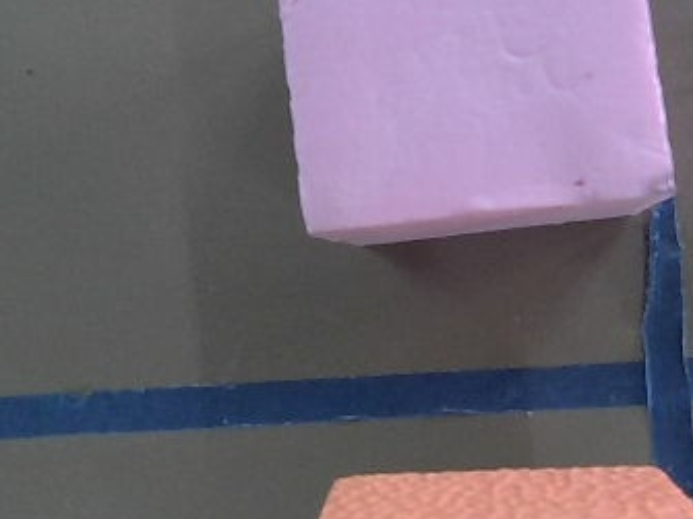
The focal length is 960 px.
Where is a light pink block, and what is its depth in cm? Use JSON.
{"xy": [472, 67], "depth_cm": 16.1}
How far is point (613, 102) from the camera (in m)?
0.159
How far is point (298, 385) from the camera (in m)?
0.217
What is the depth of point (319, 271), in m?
0.220
